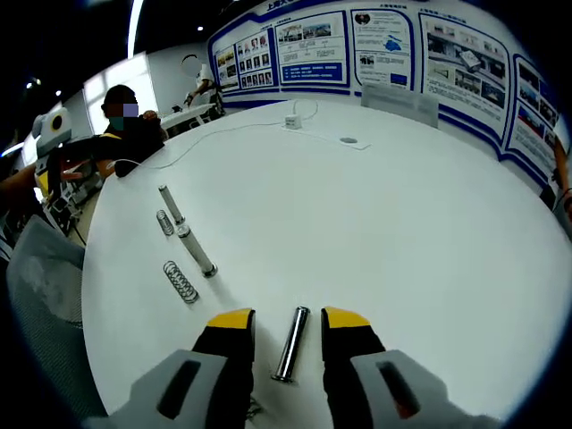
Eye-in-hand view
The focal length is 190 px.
The distance from the camera to the spot at (407, 319) is 5 inches.
Of the two, the spot at (332, 242) and the spot at (159, 113), the one nearest the camera is the spot at (332, 242).
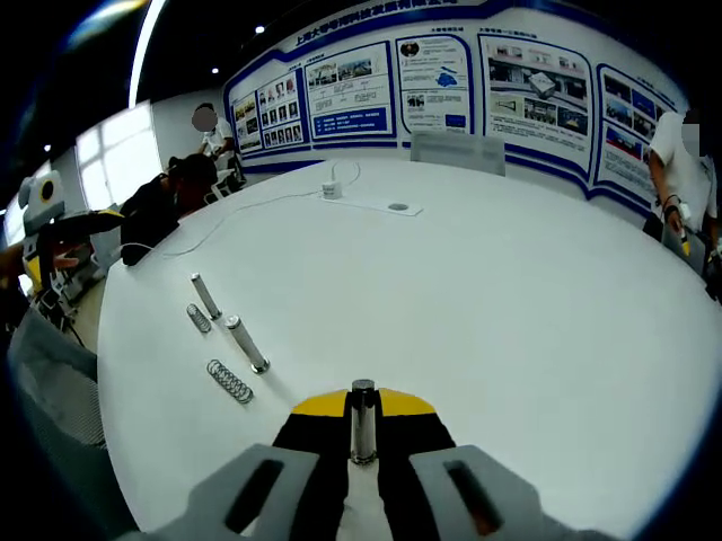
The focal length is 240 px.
The distance from the camera to the spot at (251, 184) is 157 inches.
Of the two, the spot at (496, 118) and the spot at (252, 422), the one nearest the camera is the spot at (252, 422).
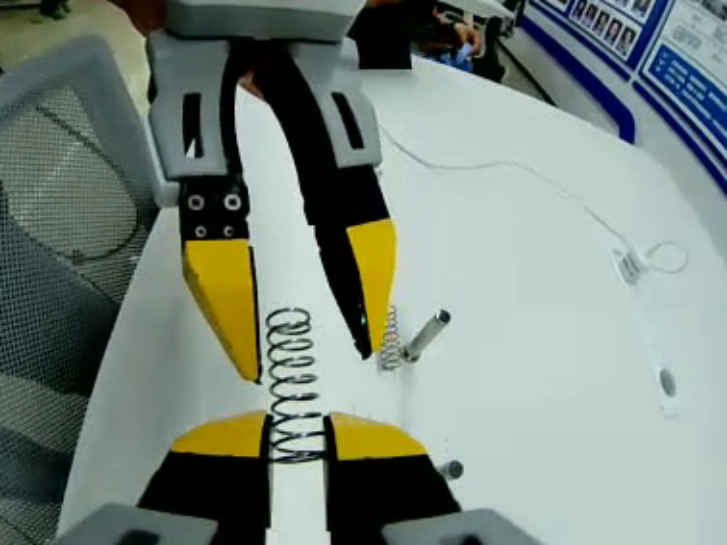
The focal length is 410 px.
The distance from the camera to the spot at (533, 260) is 17 inches.
Of the two, the spot at (256, 8) and the spot at (4, 76), the one nearest the camera is the spot at (256, 8).
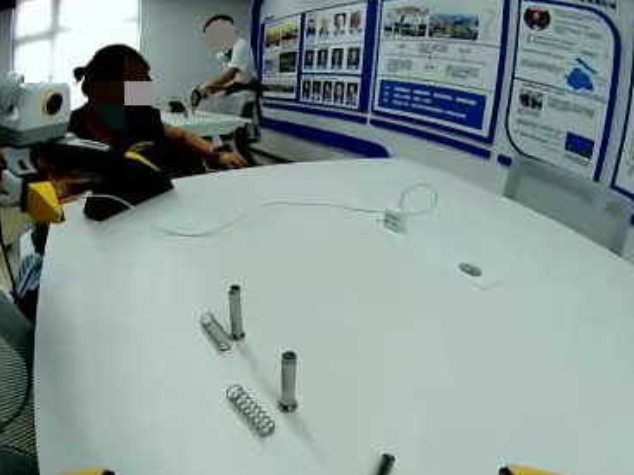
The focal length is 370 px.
The distance from the camera to the spot at (607, 396) is 11 inches.
Of the two, the spot at (465, 439) and the spot at (558, 87), the one nearest the camera is the spot at (465, 439).
